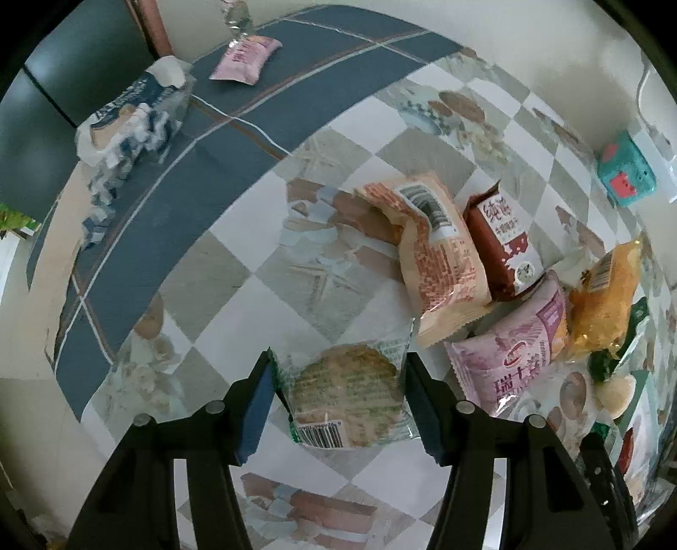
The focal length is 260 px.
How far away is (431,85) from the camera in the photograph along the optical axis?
19.8 centimetres

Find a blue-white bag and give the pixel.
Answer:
[127,114]

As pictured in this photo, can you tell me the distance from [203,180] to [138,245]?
0.073 meters

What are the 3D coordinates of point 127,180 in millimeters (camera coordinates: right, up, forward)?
(-198, 104, 171)

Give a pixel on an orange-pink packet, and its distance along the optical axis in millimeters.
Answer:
(440, 258), 123 millimeters

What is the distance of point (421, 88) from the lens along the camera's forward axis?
0.196 metres

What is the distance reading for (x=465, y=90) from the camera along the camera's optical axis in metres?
0.200

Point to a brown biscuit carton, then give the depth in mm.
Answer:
[506,250], 137 mm

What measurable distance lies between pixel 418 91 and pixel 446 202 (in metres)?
0.163

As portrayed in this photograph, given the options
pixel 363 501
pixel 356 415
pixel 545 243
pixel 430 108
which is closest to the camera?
pixel 356 415

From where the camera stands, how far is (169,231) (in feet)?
0.529

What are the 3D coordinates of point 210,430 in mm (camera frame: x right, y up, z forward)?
(-36, -40, 61)

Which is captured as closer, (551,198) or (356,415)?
(356,415)

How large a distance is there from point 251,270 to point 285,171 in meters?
0.077

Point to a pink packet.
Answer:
(246,57)

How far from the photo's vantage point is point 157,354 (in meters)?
0.145

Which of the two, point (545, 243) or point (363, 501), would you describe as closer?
point (363, 501)

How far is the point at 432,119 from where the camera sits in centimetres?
18.7

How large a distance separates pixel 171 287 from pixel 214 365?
0.205 feet

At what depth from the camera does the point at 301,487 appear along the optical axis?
131 millimetres

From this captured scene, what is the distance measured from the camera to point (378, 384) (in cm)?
10.5
